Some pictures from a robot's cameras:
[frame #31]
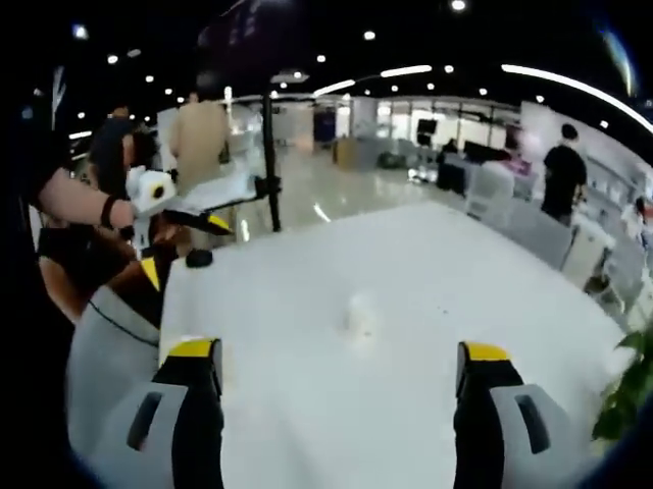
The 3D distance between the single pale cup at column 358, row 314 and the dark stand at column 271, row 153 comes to 63 cm.
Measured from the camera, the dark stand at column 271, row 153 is 70 cm away.
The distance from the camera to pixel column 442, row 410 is 24 cm.
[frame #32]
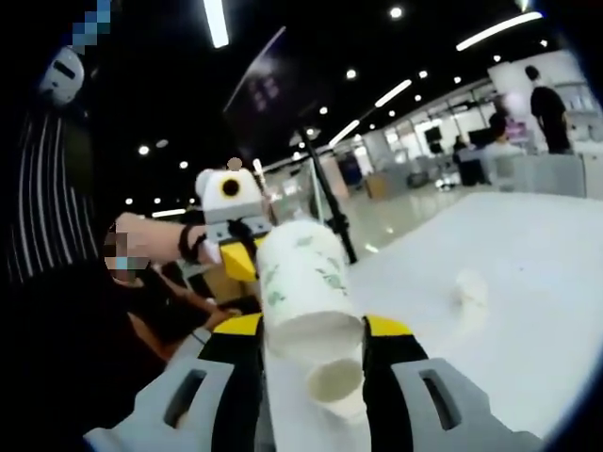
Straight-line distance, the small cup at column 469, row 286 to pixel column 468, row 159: 459 cm.
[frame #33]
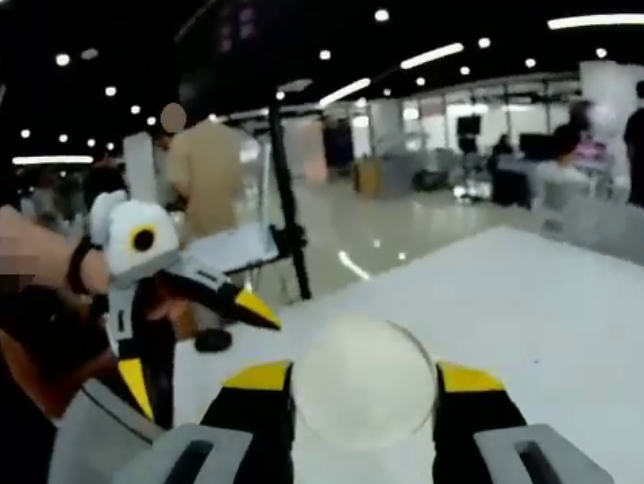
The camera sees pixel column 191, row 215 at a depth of 137 cm.
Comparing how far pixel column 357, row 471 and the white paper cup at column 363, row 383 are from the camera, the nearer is the white paper cup at column 363, row 383.
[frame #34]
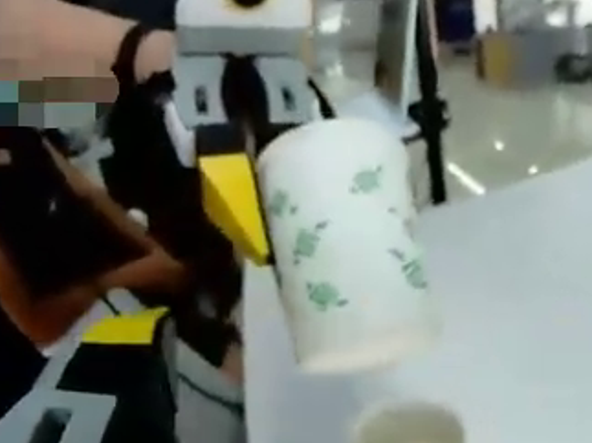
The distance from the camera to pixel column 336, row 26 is 525 cm.
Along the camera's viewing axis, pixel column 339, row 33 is 527 cm out.
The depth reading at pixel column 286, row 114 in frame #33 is 546 cm.
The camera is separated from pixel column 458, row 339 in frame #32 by 23 cm.
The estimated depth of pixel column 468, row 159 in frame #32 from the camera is 318 cm.
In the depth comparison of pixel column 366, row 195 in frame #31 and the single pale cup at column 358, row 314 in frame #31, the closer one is the single pale cup at column 358, row 314 in frame #31.
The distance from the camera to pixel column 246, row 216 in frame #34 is 15 cm.
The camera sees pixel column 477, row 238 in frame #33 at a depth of 94 cm.
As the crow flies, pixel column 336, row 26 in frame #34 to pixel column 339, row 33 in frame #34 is 13 cm.
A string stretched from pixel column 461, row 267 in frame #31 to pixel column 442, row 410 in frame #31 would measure 43 cm.
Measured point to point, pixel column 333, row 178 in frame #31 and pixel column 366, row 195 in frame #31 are 113 cm apart.
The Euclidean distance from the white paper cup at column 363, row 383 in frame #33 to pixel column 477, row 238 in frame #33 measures 102 cm.
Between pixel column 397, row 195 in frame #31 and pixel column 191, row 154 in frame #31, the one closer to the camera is pixel column 191, row 154 in frame #31.
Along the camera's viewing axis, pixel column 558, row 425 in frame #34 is 25 cm out.
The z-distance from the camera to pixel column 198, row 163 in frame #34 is 17 cm.
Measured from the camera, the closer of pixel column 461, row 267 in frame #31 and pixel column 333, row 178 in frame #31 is pixel column 461, row 267 in frame #31.
